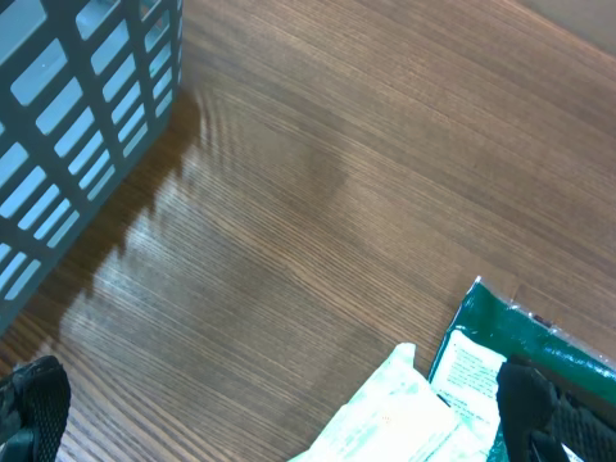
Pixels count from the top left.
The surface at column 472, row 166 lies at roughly 369 mm from the camera.
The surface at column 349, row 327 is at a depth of 307 mm.
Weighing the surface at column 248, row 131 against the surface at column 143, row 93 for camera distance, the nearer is the surface at column 143, row 93.
